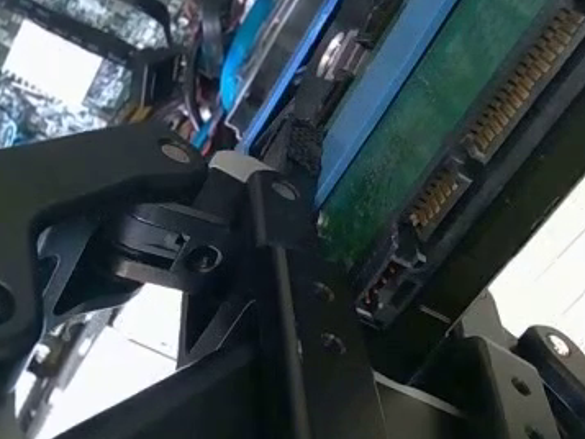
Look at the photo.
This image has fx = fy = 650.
Seen from the camera, the spot at <174, 433> lies at a depth of 7 cm.
The photo places the spot at <97, 205> at a depth of 9 cm.
The camera is separated from the spot at <223, 403> by 8 cm.
